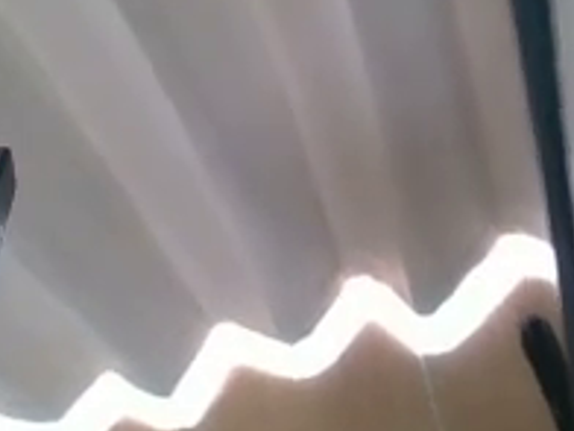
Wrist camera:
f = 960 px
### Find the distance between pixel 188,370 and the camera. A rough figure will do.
It's 126 centimetres away.

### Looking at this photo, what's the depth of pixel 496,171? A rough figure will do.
That's 107 centimetres.

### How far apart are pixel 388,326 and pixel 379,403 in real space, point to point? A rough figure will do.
Best guess: 10 centimetres.

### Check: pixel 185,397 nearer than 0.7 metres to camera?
no

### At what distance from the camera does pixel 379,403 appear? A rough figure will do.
Roughly 119 centimetres.

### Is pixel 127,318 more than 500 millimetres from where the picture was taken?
yes

